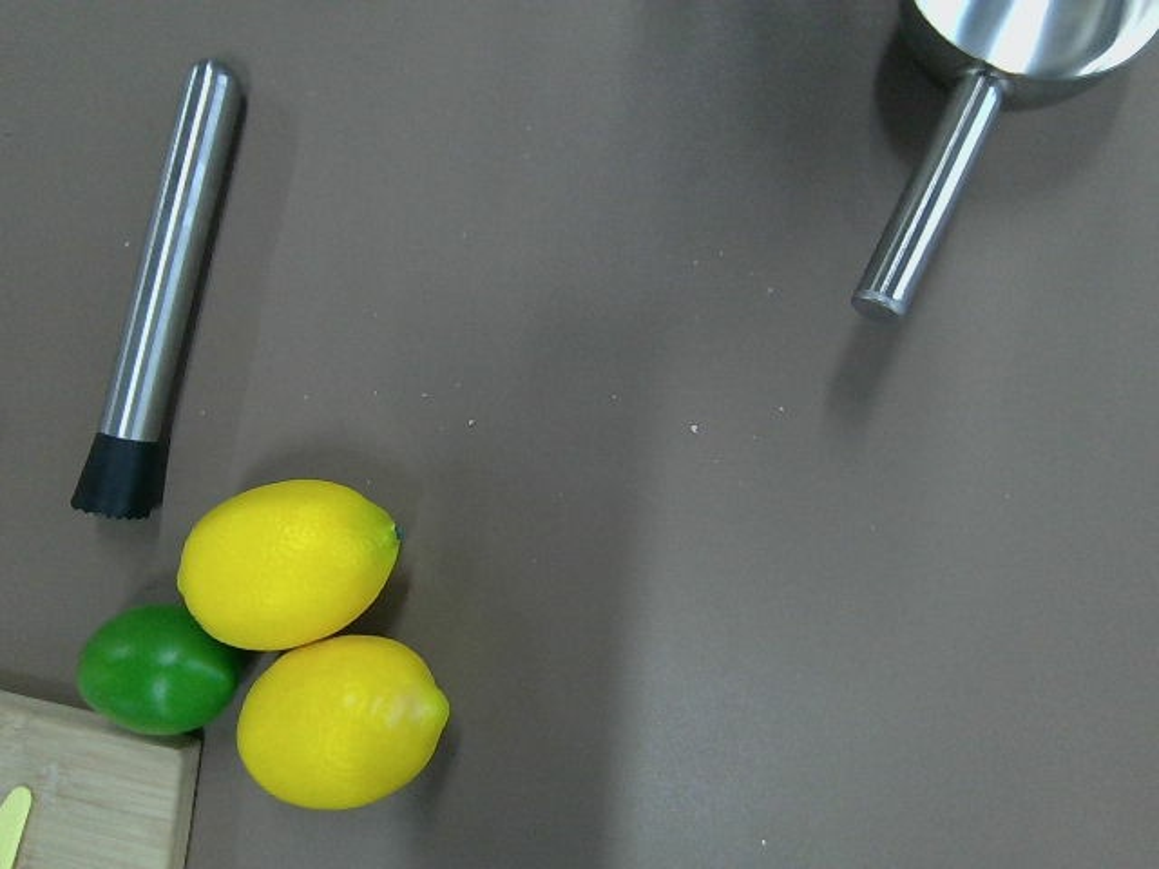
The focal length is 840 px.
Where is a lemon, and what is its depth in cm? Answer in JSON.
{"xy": [292, 556], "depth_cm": 32.1}
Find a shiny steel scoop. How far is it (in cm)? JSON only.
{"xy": [1020, 53], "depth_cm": 31.4}
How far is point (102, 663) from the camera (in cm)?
34.2
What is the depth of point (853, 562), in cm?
34.5
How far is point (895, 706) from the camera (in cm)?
34.2
